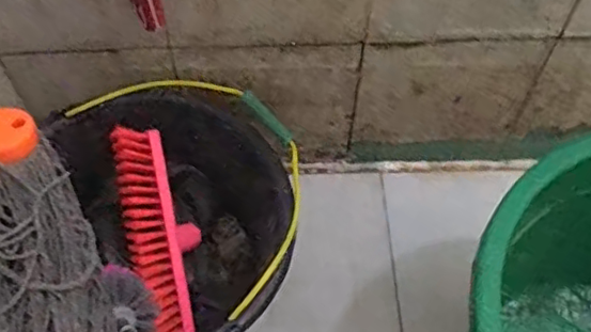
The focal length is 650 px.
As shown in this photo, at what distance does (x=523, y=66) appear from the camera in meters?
0.73

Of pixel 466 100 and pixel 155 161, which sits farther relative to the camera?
pixel 466 100

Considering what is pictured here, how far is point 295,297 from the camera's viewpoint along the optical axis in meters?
0.75

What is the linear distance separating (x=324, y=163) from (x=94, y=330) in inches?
17.22

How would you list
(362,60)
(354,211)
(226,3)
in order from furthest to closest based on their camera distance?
(354,211) → (362,60) → (226,3)

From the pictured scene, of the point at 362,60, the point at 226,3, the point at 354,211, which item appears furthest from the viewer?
the point at 354,211

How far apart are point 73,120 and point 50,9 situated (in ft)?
0.36

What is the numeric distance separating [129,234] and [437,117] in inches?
15.48

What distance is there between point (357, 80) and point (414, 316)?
0.930 feet

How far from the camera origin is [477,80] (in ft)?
2.43

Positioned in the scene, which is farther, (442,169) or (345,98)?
(442,169)

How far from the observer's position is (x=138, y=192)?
0.65m

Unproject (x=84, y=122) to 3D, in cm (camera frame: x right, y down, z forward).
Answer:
(-21.6, -4.5, 65.8)

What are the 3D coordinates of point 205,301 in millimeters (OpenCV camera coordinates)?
(-98, 149, 706)

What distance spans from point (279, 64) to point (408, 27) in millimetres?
141

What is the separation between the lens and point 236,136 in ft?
2.41

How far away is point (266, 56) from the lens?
694mm

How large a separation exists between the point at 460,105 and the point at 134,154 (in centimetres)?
38.7

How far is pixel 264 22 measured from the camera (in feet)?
2.14

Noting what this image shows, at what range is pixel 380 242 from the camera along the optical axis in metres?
0.81

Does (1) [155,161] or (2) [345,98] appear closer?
(1) [155,161]

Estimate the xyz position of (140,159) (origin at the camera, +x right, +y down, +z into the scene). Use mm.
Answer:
(-156, -6, 645)

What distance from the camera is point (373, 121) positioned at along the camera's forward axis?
0.80m
